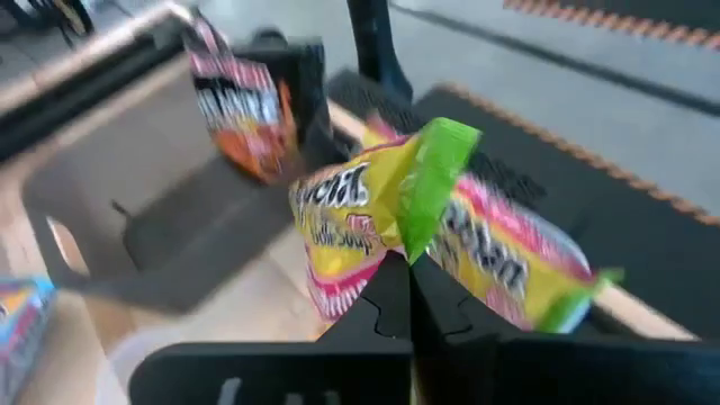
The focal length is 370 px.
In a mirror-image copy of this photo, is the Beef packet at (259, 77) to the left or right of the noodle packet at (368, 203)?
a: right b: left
a
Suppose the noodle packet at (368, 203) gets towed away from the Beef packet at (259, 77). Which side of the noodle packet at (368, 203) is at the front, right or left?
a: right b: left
a
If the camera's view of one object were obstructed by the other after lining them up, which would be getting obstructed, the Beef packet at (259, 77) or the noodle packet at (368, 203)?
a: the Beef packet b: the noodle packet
a
